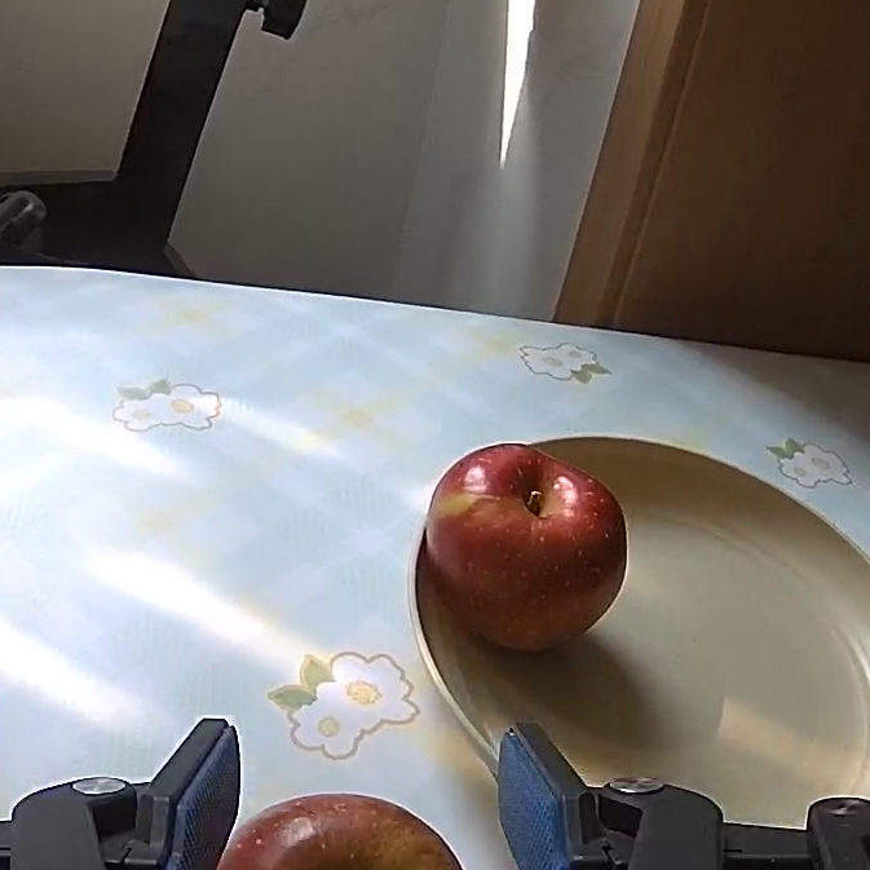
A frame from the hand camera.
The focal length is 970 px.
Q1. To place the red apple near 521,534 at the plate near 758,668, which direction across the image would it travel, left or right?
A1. right

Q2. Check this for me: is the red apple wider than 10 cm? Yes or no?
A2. No

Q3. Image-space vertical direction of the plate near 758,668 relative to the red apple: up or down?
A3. down

